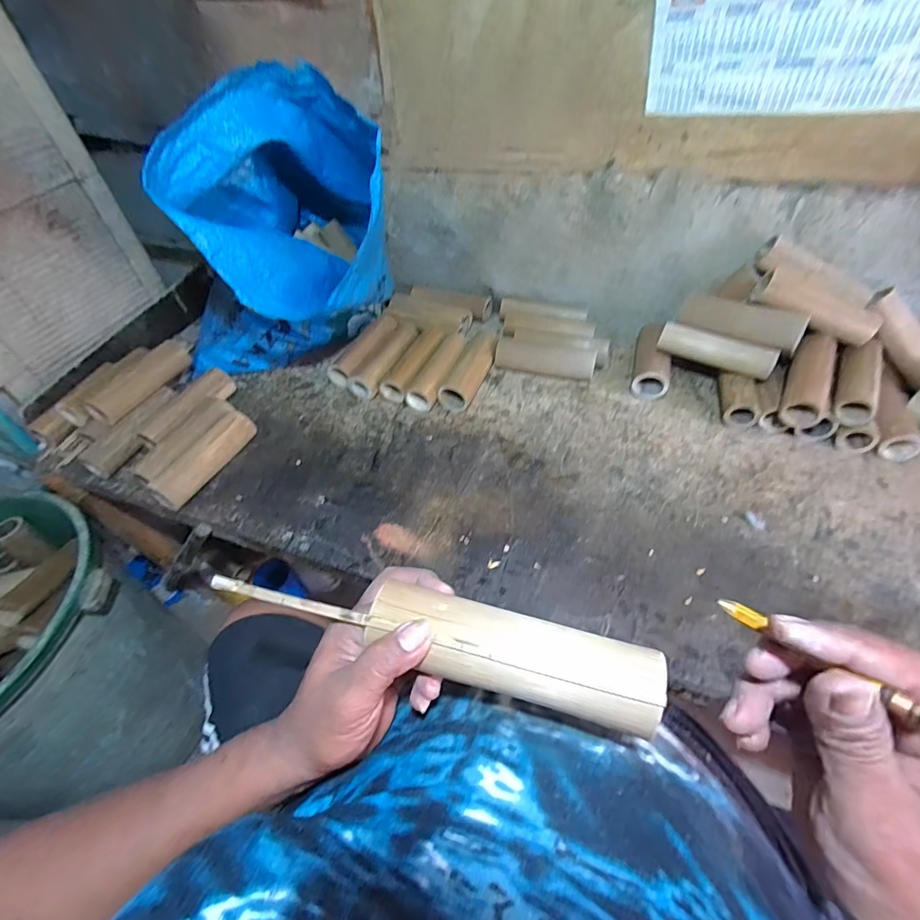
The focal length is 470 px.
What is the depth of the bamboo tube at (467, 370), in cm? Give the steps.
Opposite edges: (494, 333), (446, 409)
Physical span ≈ 16.8 cm
Span in pixels = sqrt((494 - 446)^2 + (409 - 333)^2) = 90 px
Distance from the camera = focal length * physical span / span in pixels = 470 * 16.8 / 90 = 87.7 cm
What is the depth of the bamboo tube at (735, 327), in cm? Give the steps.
Opposite edges: (683, 303), (802, 338)
Physical span ≈ 20.5 cm
Span in pixels = sqrt((802 - 683)^2 + (338 - 303)^2) = 124 px
Distance from the camera = focal length * physical span / span in pixels = 470 * 20.5 / 124 = 77.7 cm
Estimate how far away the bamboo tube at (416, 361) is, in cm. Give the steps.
Opposite edges: (433, 329), (387, 399)
Physical span ≈ 16.3 cm
Span in pixels = sqrt((433 - 387)^2 + (399 - 329)^2) = 84 px
Distance from the camera = focal length * physical span / span in pixels = 470 * 16.3 / 84 = 91.2 cm
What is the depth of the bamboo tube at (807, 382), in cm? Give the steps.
Opposite edges: (821, 333), (797, 432)
Physical span ≈ 15.8 cm
Span in pixels = sqrt((821 - 797)^2 + (432 - 333)^2) = 102 px
Distance from the camera = focal length * physical span / span in pixels = 470 * 15.8 / 102 = 72.8 cm
